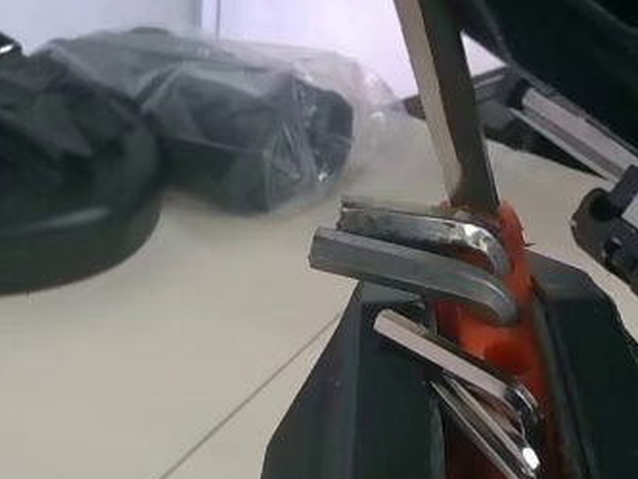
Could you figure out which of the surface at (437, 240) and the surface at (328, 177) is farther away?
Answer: the surface at (328, 177)
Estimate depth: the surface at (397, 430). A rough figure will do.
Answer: around 0.06 m
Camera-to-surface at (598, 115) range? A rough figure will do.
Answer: around 0.07 m
